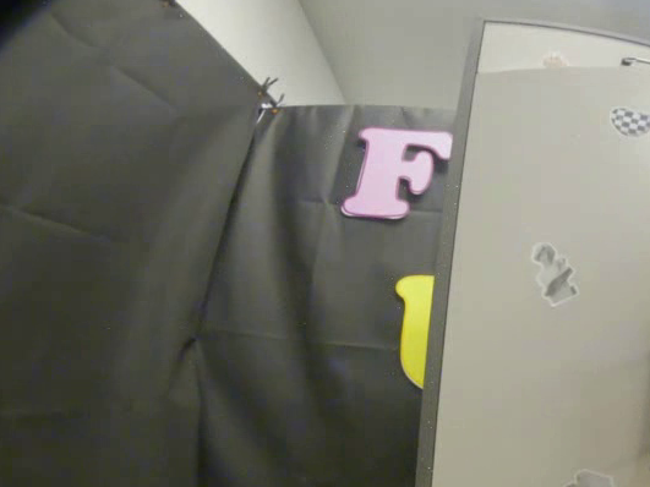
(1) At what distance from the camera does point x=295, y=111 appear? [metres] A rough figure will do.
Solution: about 1.31 m
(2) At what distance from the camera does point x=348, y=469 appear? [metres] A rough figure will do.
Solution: about 0.83 m
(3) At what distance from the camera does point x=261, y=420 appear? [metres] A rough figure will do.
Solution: about 0.92 m
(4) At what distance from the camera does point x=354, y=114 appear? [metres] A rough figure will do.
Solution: about 1.25 m
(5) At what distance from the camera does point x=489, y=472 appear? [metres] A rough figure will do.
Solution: about 0.29 m
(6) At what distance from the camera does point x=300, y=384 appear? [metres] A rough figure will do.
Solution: about 0.94 m
